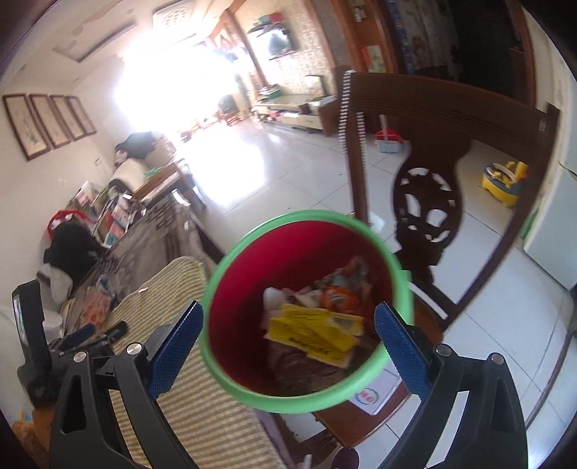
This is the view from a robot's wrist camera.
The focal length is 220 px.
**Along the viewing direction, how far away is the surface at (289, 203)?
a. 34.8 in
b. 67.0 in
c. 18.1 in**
b.

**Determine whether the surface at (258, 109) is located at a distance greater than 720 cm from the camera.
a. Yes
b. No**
b.

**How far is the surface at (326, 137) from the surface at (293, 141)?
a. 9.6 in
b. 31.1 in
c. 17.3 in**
c.

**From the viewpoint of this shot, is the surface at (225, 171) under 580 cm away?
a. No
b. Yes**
b.

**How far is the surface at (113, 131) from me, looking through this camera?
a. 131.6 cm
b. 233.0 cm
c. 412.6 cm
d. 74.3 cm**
b.

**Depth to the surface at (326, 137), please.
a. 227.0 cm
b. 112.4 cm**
a.

